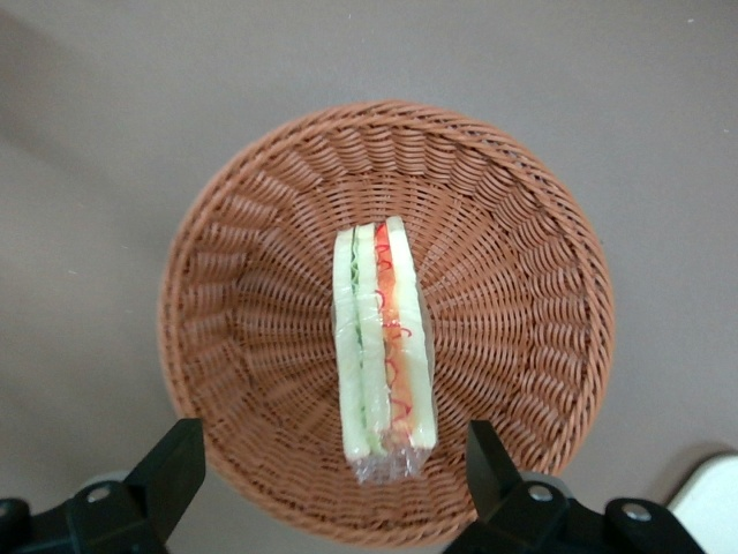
Input: Image-space vertical direction needed to move the basket @ (x=519, y=255) onto the sandwich @ (x=383, y=347): up or down?
Output: down
Input: In the frame, is the basket @ (x=519, y=255) left or right of the gripper jaws?
Output: right
Input: State whether the sandwich @ (x=383, y=347) appears to the right or left of the fingertips in the image.
Output: right
